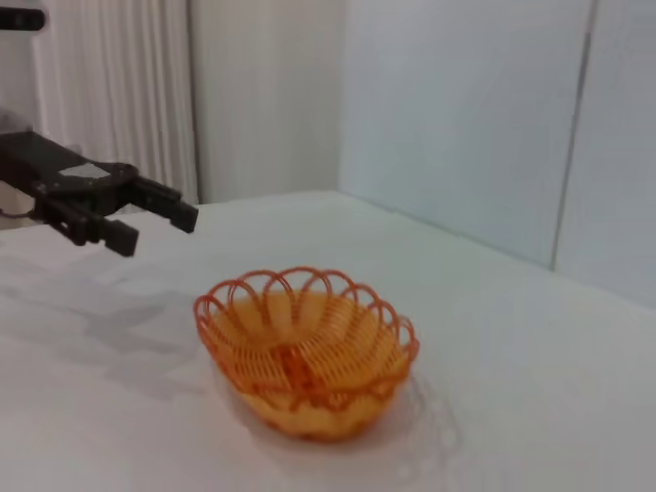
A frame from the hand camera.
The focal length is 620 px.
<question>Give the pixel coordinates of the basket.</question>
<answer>x=309, y=354</answer>
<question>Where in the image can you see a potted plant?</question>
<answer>no potted plant visible</answer>
